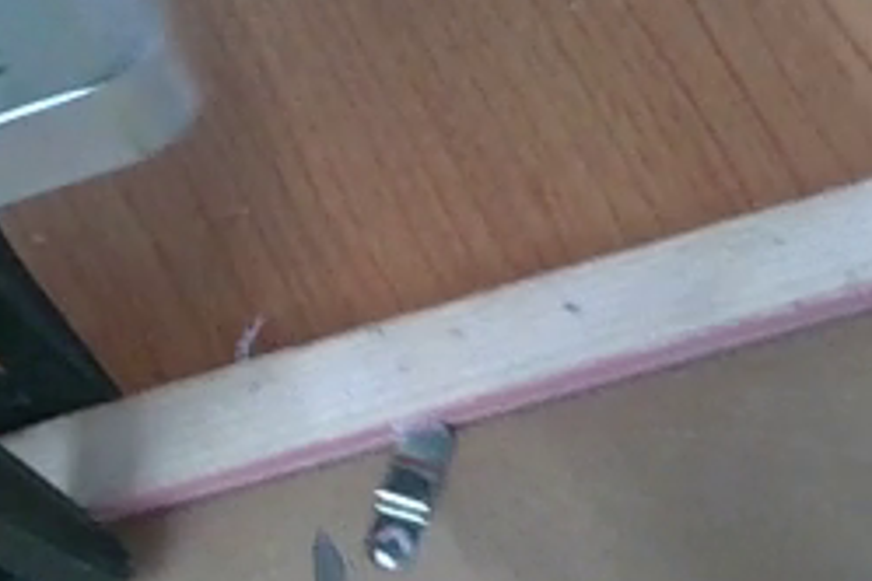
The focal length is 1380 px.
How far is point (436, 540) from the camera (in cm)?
20.6
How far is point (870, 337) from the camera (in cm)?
19.8
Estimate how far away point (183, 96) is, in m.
0.117
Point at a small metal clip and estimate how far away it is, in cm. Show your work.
Location: (404, 502)
Opposite edges: (387, 569), (427, 424)
Apparent size = sqrt((427 - 387)^2 + (569 - 424)^2) = 150 px
Actual size: about 2.3 cm
Distance = focal length * actual size / apparent size = 1380 * 2.3 / 150 = 21.2 cm
